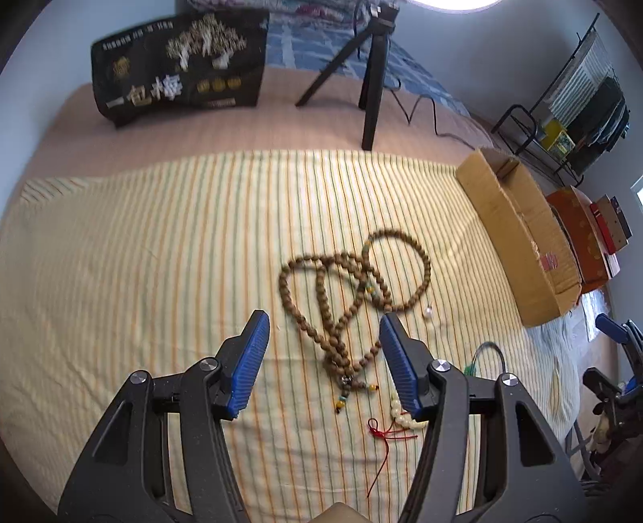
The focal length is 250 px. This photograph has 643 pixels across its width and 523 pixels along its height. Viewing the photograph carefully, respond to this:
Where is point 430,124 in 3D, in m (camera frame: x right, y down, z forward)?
(0.208, -0.248, 0.398)

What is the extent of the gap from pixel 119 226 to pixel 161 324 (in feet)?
0.34

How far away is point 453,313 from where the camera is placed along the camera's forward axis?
0.710ft

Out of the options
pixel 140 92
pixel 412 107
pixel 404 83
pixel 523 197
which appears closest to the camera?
pixel 140 92

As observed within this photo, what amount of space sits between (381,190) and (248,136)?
16.8 centimetres

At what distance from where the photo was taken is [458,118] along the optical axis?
476 millimetres

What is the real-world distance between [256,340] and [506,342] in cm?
28.3

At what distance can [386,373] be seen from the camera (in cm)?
17.7

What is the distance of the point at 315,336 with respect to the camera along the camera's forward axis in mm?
174

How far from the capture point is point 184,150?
22.8 cm

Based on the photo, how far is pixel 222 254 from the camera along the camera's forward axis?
0.19 meters

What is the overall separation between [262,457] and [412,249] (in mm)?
228

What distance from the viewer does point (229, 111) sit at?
27.6 cm

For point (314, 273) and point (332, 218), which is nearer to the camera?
point (314, 273)

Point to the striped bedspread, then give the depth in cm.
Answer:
(161,262), 16.9 cm

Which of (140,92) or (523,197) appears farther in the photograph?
(523,197)

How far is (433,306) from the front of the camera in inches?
8.45

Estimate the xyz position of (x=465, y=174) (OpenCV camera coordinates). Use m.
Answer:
(0.207, -0.114, 0.303)
